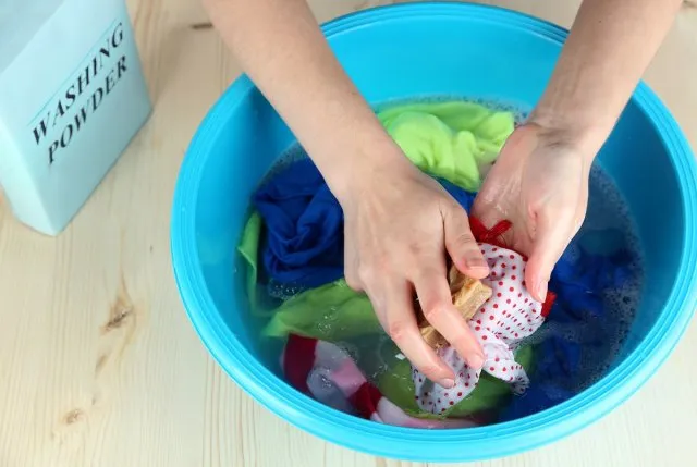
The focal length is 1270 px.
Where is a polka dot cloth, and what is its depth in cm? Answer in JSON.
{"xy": [490, 334], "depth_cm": 114.6}
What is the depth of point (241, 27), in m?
1.18
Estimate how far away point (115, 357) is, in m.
1.32
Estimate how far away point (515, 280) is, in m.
1.13
